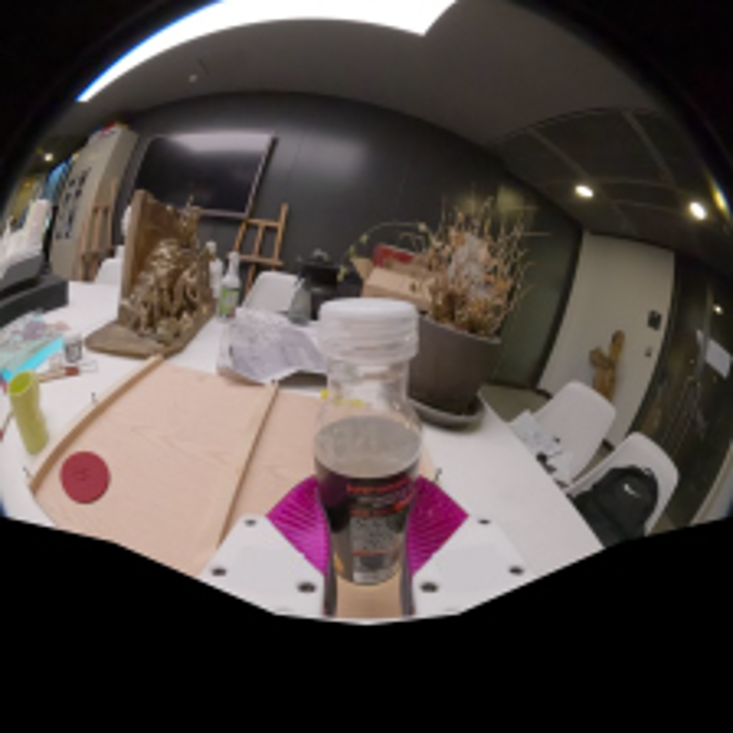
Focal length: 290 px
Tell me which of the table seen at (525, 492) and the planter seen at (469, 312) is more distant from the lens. the planter
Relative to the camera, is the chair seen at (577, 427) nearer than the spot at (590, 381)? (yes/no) yes
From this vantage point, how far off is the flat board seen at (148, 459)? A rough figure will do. 27 cm
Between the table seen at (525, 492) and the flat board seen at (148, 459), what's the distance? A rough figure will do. 60 cm
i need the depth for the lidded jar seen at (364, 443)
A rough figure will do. 10 cm
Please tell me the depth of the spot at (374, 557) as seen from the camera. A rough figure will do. 12 cm
